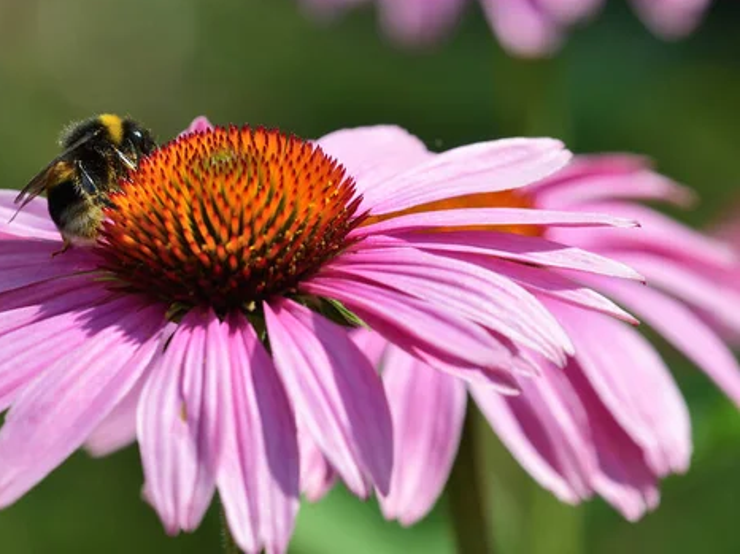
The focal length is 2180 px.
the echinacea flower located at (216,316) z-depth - 257 millimetres.
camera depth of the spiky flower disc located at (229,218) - 264 millimetres.
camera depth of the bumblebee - 279 millimetres.
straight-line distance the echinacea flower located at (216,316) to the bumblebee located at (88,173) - 33 millimetres.
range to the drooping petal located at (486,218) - 257 millimetres.
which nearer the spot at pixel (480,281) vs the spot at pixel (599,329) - The spot at pixel (480,281).
